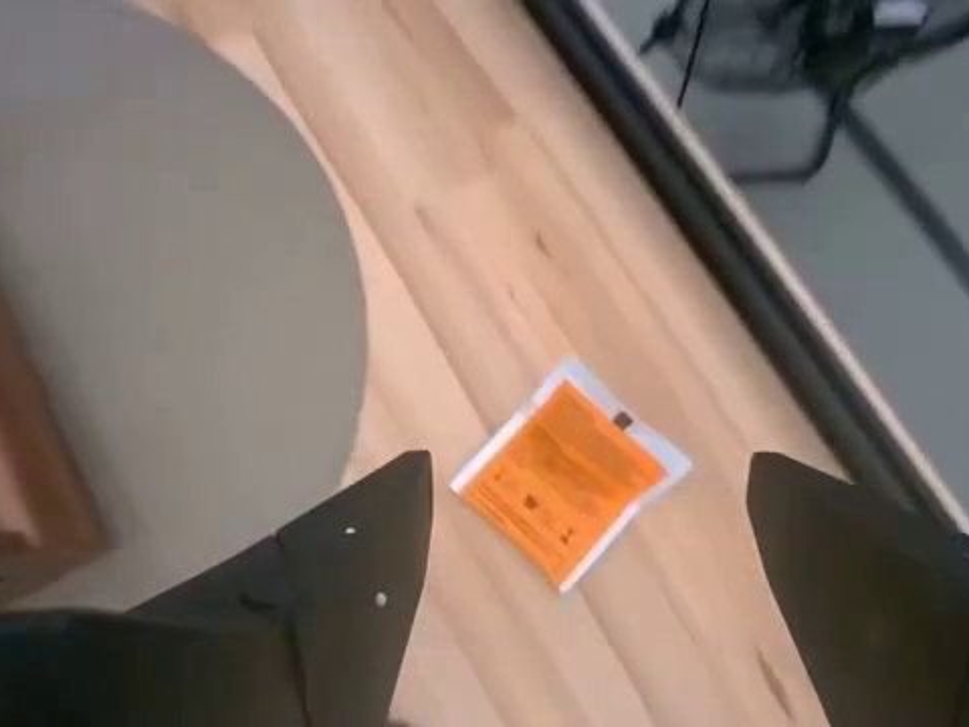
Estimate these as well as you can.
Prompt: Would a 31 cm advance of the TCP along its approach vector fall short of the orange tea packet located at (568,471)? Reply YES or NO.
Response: NO

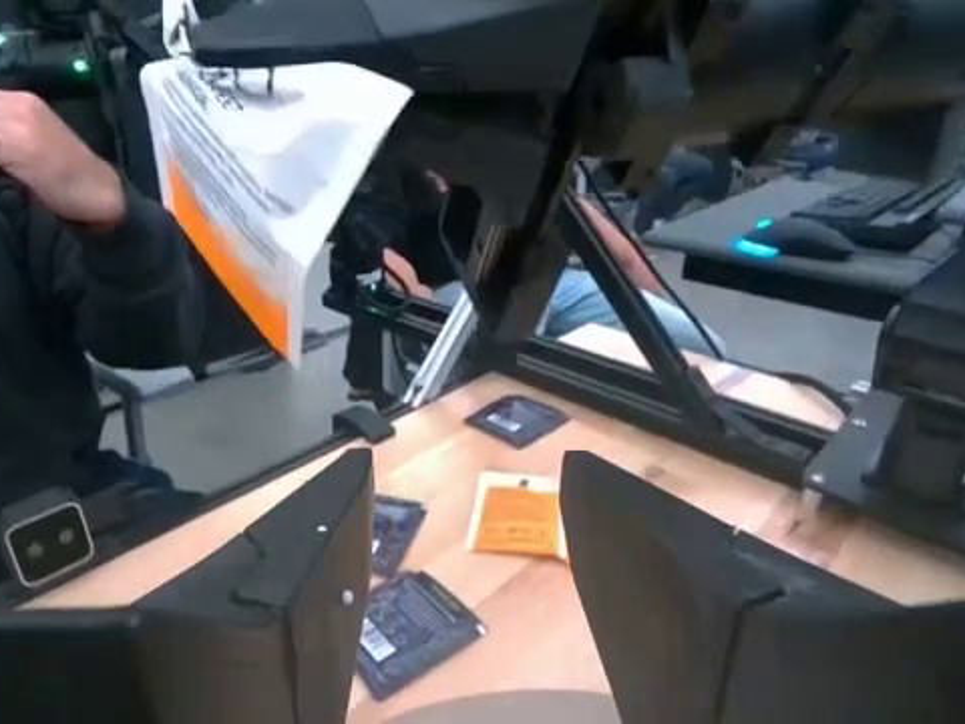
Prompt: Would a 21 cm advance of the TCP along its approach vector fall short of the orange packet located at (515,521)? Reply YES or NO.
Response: YES

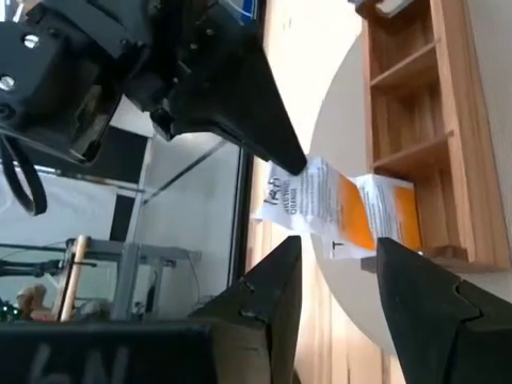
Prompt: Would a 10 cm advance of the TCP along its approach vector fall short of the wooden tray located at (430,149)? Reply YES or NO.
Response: YES

